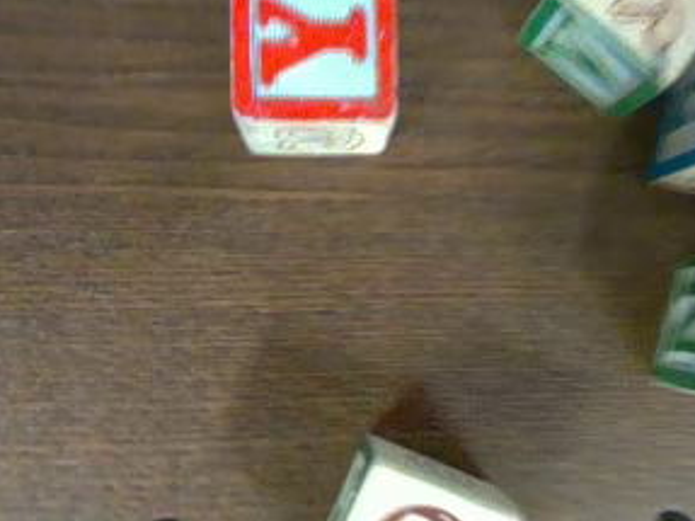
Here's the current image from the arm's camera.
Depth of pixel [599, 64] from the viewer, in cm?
16.0
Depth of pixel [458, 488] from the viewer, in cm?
14.6
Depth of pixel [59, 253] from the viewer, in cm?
17.4
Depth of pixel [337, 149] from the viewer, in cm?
17.0
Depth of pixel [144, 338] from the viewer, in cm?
17.3
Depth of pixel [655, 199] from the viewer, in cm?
17.8
